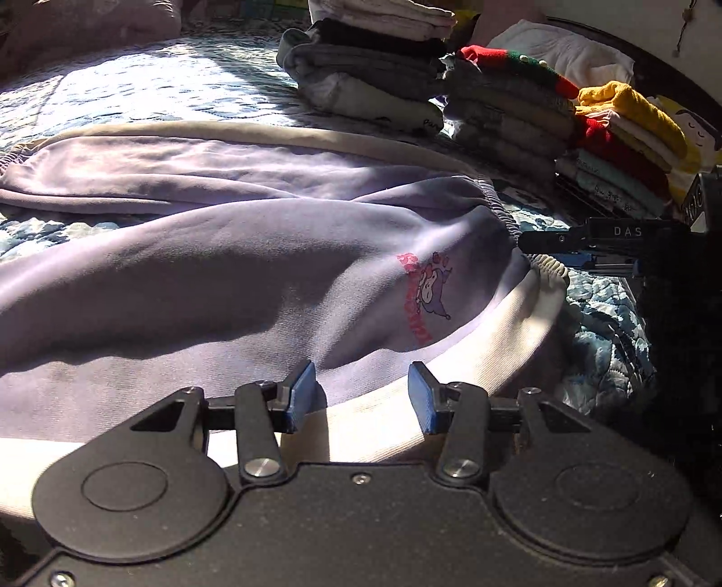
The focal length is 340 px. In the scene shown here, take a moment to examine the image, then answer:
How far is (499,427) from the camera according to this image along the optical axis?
0.295 feet

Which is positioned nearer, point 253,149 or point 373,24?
point 253,149

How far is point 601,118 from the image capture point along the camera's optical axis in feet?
1.279

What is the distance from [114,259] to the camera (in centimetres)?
12.8

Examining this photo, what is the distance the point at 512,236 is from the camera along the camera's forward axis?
0.894ft

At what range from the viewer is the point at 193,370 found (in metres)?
0.136

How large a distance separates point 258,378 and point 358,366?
50 millimetres

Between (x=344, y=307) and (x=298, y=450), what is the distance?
7.9 cm

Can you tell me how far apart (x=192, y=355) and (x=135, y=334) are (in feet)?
0.105

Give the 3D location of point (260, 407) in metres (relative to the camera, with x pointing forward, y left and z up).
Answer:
(0.086, 0.028, -0.032)

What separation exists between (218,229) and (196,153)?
0.144 metres

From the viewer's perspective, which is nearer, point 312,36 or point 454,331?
point 454,331

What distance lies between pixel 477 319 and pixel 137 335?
0.197 m

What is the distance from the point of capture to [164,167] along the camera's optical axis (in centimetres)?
22.5

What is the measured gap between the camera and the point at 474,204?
28.1 cm

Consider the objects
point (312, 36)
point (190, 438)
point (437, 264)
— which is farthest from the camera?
point (312, 36)

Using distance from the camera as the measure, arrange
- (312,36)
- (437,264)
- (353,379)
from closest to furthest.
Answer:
(353,379), (437,264), (312,36)

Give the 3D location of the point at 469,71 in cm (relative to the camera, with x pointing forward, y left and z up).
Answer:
(43.3, -17.0, 34.9)

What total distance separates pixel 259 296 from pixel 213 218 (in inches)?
1.93

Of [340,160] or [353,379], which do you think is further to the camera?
[340,160]

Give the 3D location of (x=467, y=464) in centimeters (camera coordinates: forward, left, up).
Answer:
(6.1, -2.2, -3.6)

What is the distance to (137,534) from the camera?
3.5 cm

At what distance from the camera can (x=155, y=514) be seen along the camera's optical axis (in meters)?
0.041
